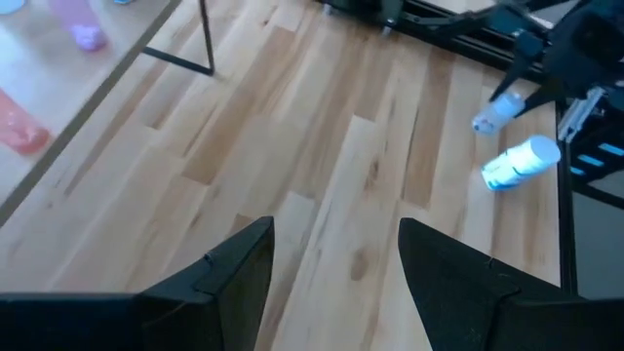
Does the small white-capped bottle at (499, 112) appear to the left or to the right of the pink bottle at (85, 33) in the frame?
Right.
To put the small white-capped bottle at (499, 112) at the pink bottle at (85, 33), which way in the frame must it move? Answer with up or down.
Up.
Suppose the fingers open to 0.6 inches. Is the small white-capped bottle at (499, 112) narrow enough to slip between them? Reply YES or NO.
NO.
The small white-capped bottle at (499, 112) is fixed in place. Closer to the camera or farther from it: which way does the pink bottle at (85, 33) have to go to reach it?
Farther.
